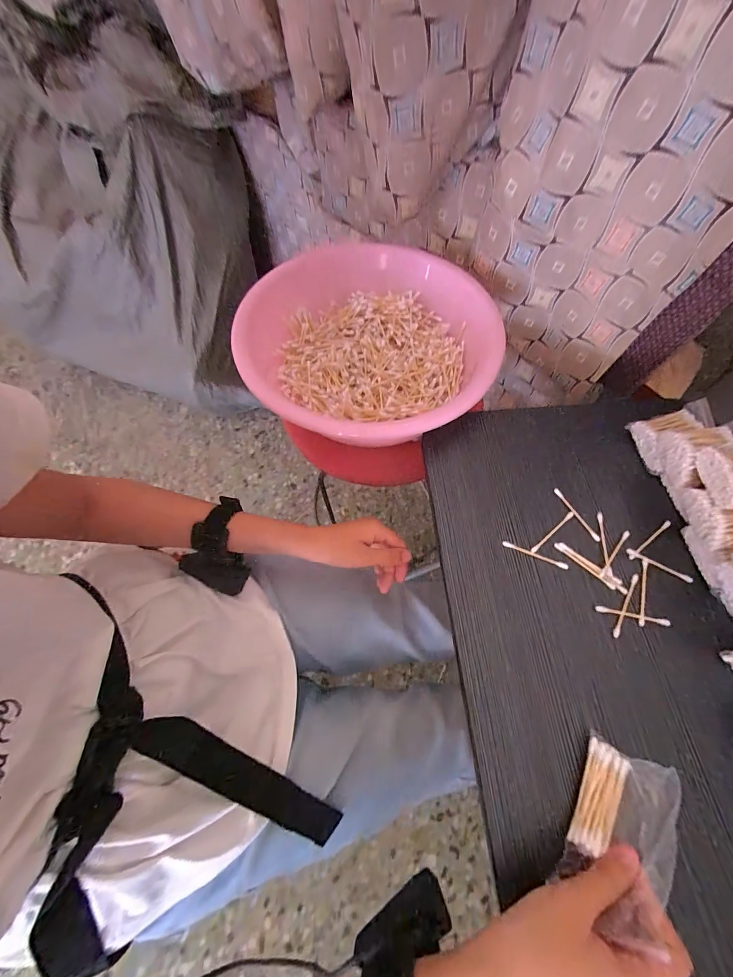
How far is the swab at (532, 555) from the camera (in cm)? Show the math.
Edge pixels: (502, 543), (568, 567)
True size ≈ 7.4 cm
Size in pixels = √((568 - 502)² + (567 - 543)²) = 70 px
Focal length ≈ 360 px
Distance = focal length × true size / size in pixels = 360 × 7.4 / 70 = 38.1 cm
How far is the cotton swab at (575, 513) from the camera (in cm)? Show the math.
Edge pixels: (554, 489), (599, 541)
True size ≈ 7.8 cm
Size in pixels = √((599 - 554)² + (541 - 489)²) = 69 px
Distance = focal length × true size / size in pixels = 360 × 7.8 / 69 = 40.7 cm
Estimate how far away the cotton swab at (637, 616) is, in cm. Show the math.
Edge pixels: (594, 608), (671, 625)
True size ≈ 7.7 cm
Size in pixels = √((671 - 594)² + (625 - 608)²) = 79 px
Distance = focal length × true size / size in pixels = 360 × 7.7 / 79 = 35.1 cm
